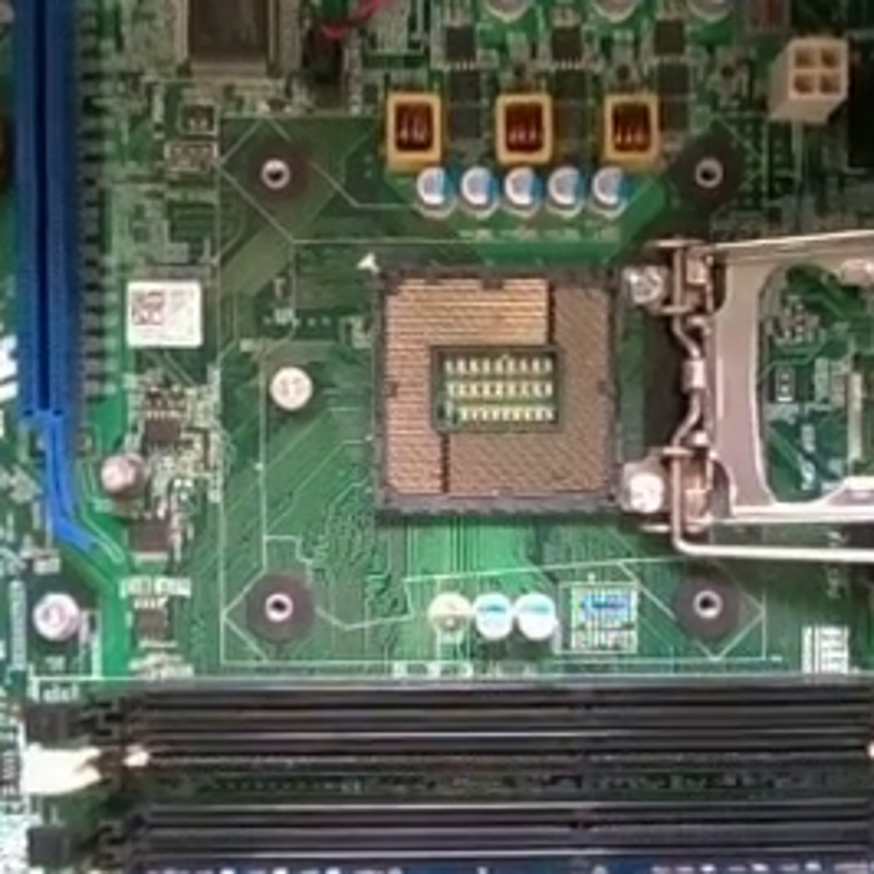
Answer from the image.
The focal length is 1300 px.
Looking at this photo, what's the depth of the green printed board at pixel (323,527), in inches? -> Somewhere near 9.0 in.
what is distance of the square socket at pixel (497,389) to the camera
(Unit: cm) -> The square socket at pixel (497,389) sits about 22.6 cm away.
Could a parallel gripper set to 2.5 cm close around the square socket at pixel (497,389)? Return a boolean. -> False
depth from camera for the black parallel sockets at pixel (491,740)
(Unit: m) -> That's 0.224 m.
